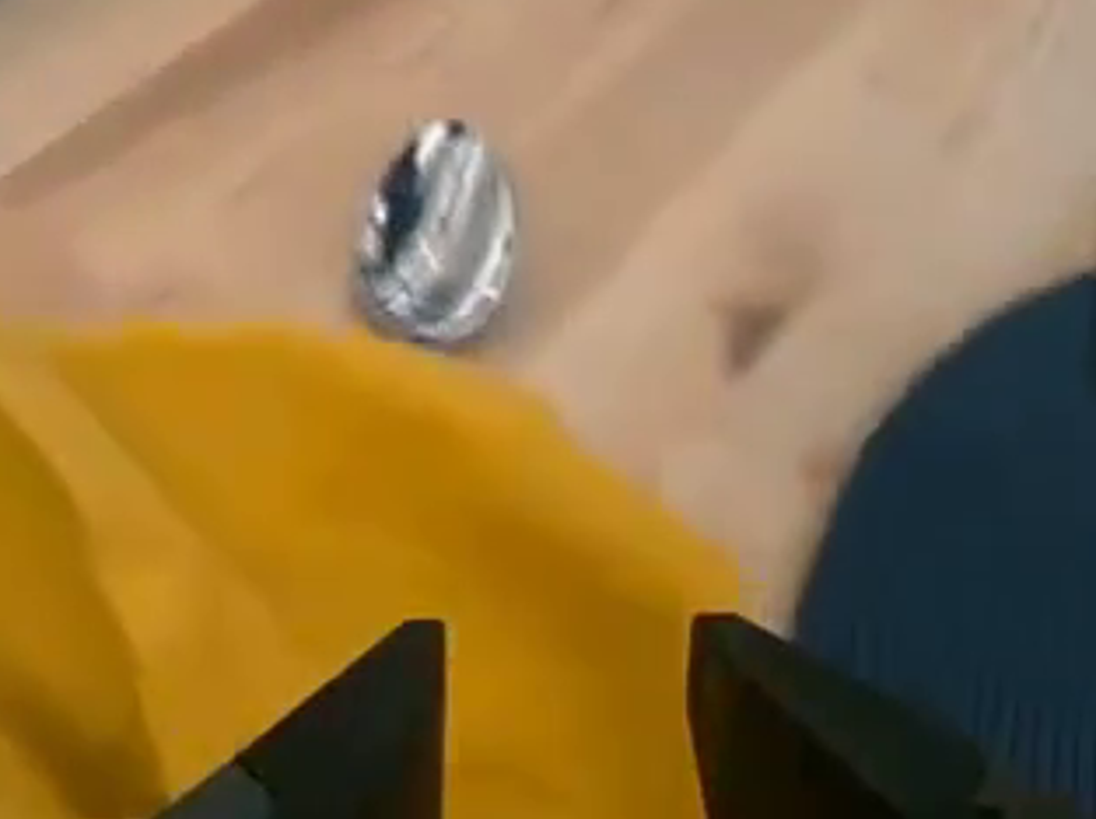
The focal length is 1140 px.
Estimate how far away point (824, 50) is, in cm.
36.1
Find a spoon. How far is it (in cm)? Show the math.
Position in the image: (442, 218)
Endpoints: (368, 216), (512, 248)
Span in the image = √((512 - 368)² + (248 - 216)²) = 148 px
Physical span ≈ 3.7 cm
Depth = focal length × physical span / span in the image = 1140 × 3.7 / 148 = 28.5 cm
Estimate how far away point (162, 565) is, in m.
0.20
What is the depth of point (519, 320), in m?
0.29
